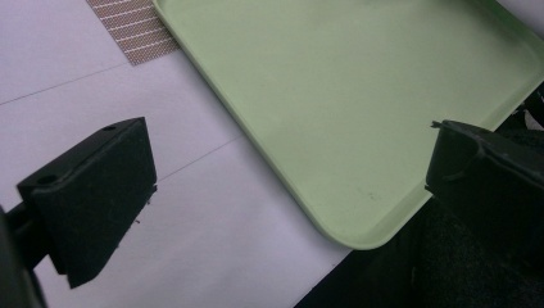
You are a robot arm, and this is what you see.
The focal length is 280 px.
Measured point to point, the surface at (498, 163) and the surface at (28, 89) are 9.4in apart.
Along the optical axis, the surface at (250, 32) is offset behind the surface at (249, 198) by 2.4in.
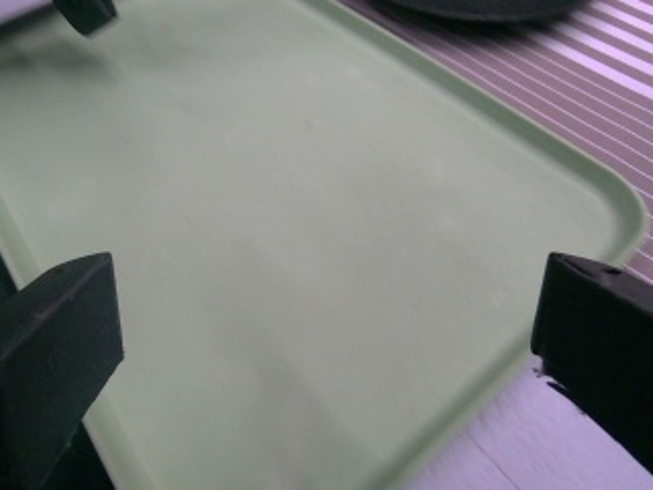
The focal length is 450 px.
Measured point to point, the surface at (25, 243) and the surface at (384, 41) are 10.0in apart.
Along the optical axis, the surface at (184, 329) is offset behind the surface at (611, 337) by 4.4in.
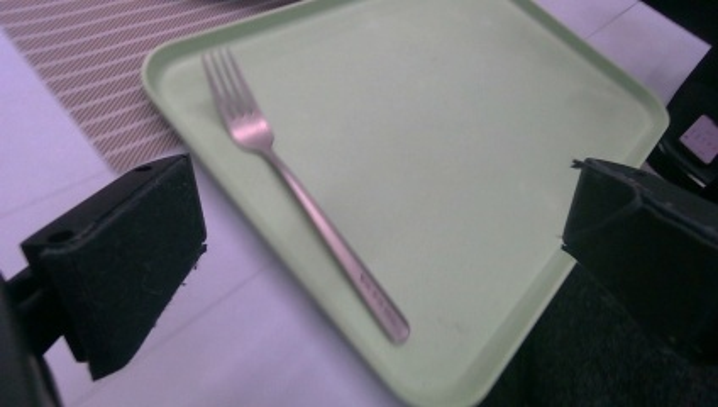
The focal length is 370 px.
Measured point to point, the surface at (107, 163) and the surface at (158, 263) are 6.1in apart.
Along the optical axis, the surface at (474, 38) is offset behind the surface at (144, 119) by 5.1in.
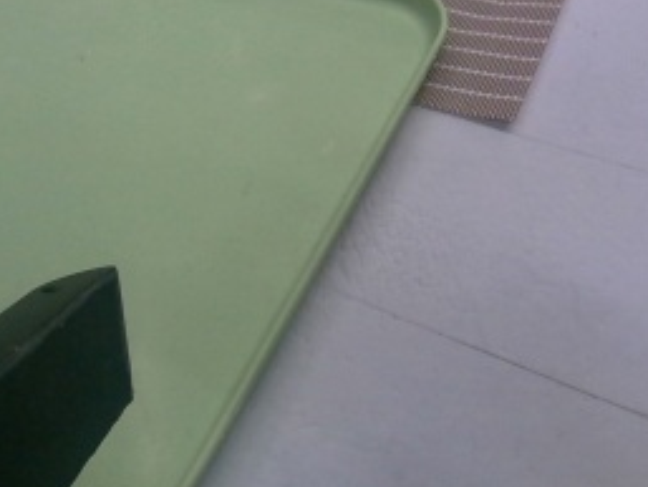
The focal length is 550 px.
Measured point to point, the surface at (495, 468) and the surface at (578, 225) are 3.6in apart.
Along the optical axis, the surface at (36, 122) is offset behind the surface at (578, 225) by 2.5in.
